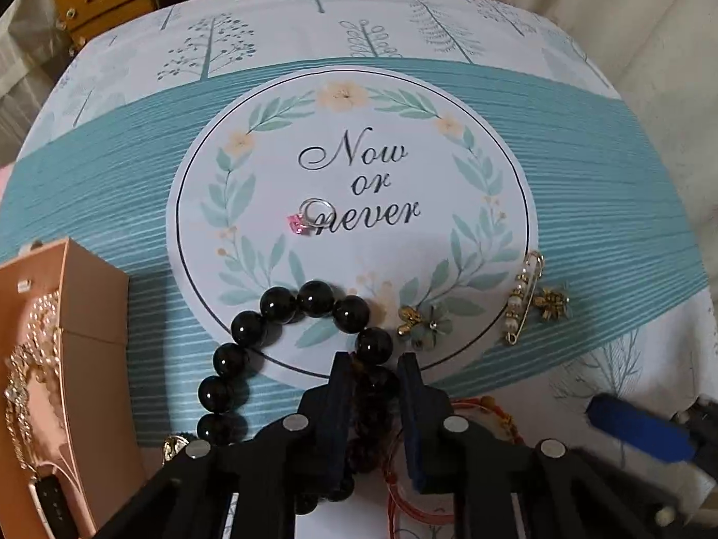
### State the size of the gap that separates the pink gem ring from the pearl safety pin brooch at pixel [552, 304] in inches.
4

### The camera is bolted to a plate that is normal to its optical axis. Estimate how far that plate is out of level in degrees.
20

